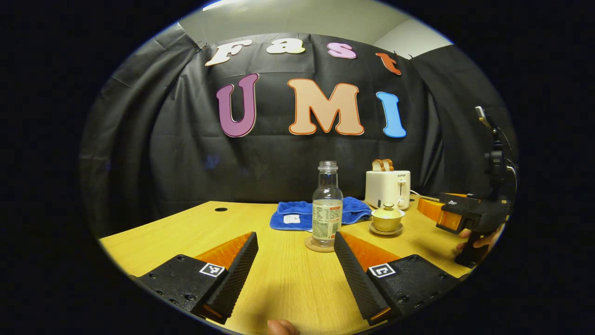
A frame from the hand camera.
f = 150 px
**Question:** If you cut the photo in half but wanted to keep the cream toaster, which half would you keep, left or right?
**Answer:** right

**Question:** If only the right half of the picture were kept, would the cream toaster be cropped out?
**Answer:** no

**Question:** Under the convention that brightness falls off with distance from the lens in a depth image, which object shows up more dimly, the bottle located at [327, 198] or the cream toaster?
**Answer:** the cream toaster

